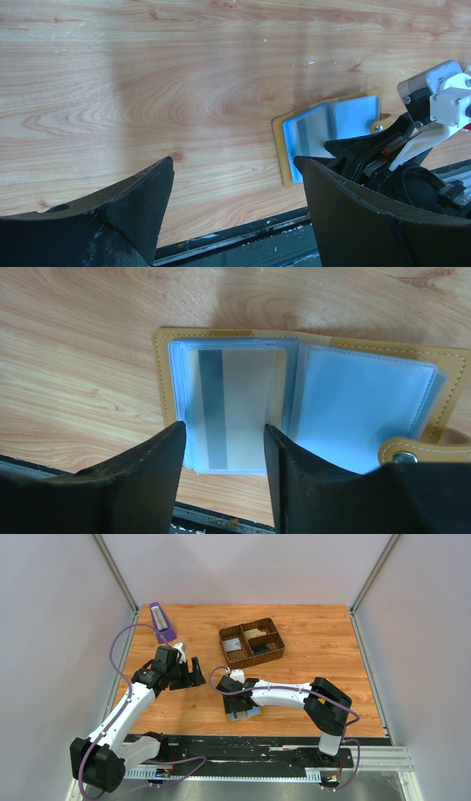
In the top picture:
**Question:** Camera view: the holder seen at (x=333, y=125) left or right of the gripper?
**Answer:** Right for the holder seen at (x=333, y=125).

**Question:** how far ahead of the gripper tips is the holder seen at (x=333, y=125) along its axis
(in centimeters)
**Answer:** Around 13.2 centimeters forward.

